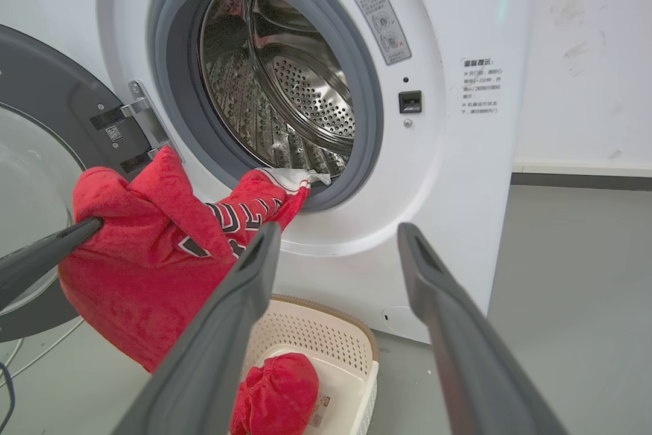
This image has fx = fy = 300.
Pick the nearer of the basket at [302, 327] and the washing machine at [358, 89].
washing machine
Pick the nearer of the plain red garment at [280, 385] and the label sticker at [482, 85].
label sticker
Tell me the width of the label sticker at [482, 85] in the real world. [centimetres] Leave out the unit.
3.1
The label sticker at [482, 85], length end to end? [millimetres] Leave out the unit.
47
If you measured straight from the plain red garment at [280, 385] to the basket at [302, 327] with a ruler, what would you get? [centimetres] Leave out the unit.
11.5
